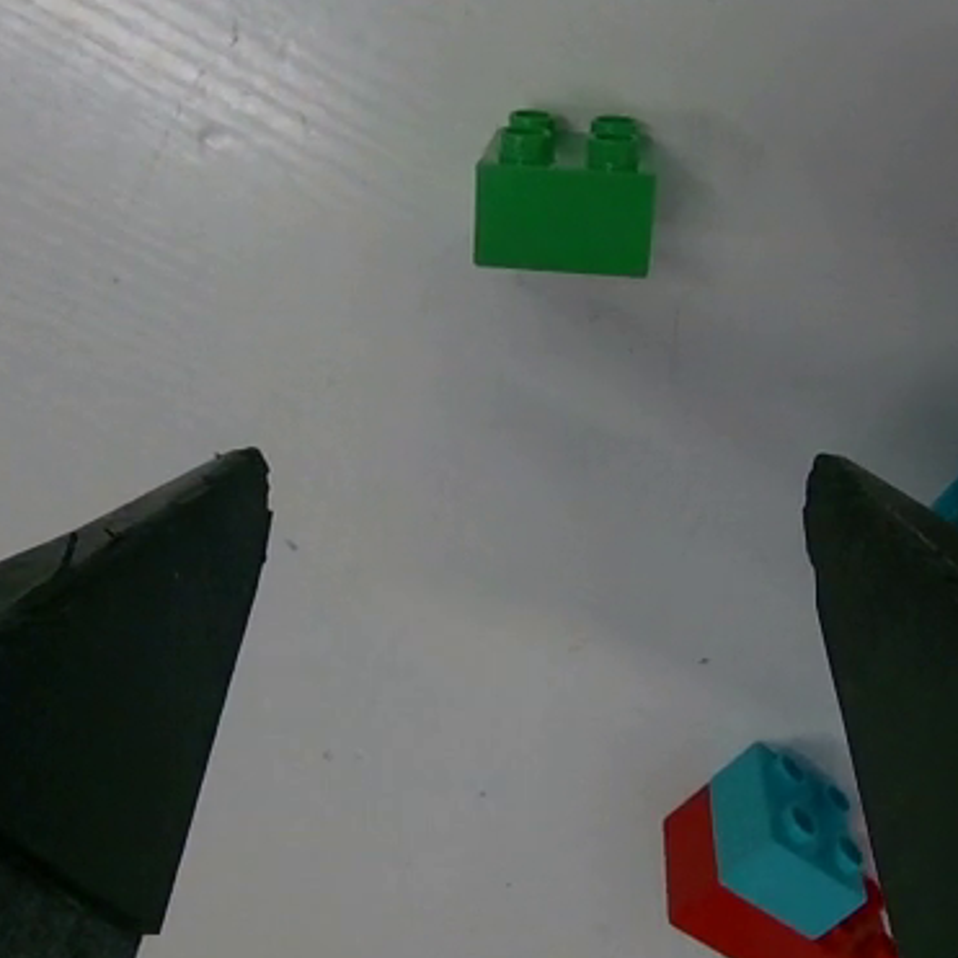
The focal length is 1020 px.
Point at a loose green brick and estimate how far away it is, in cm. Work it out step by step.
Pixel: (566, 202)
Edges: (475, 186), (658, 198)
Size in pixels = √((658 − 475)² + (198 − 186)²) = 183 px
True size ≈ 3.2 cm
Depth = focal length × true size ÷ size in pixels = 1020 × 3.2 ÷ 183 = 17.8 cm
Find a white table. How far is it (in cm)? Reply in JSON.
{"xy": [112, 47], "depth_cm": 20.1}
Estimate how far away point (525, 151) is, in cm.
18.0
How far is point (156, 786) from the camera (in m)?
0.111
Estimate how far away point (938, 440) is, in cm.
22.8
